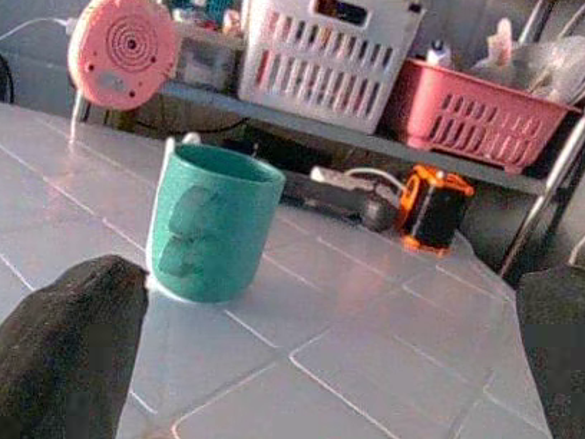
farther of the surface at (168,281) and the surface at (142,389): the surface at (168,281)
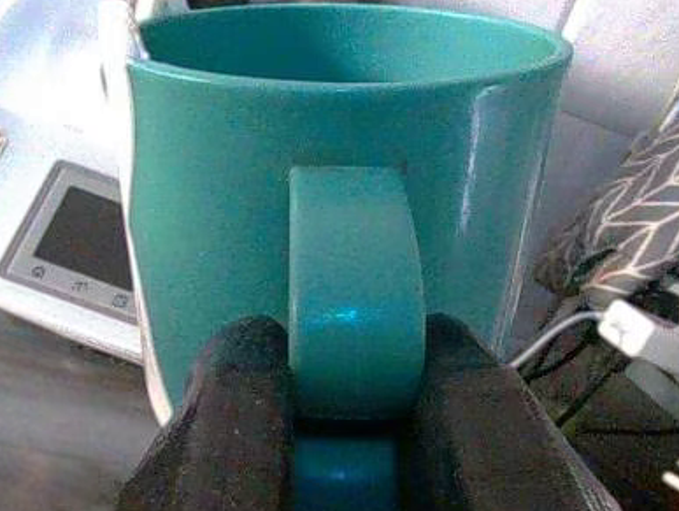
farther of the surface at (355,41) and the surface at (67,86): the surface at (67,86)
